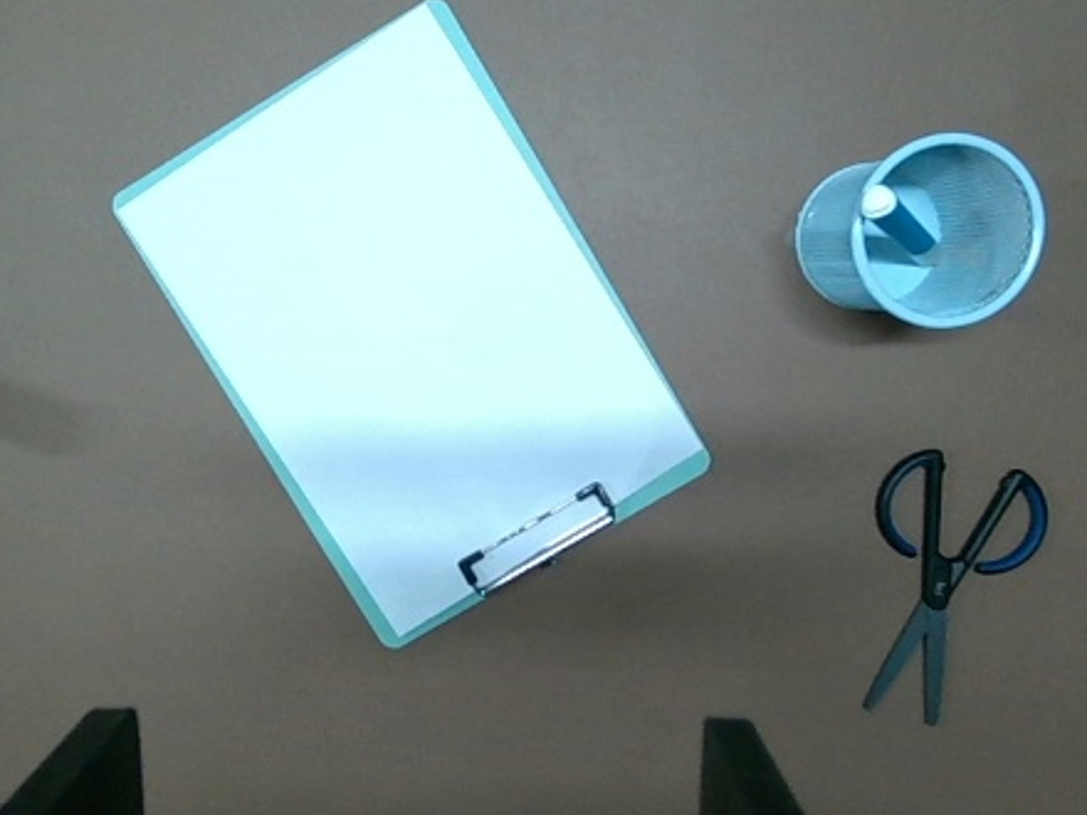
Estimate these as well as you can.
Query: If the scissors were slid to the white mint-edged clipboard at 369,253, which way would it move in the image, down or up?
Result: up
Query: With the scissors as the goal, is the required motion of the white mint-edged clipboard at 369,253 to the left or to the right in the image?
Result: right
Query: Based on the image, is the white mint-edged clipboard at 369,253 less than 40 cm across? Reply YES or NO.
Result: YES
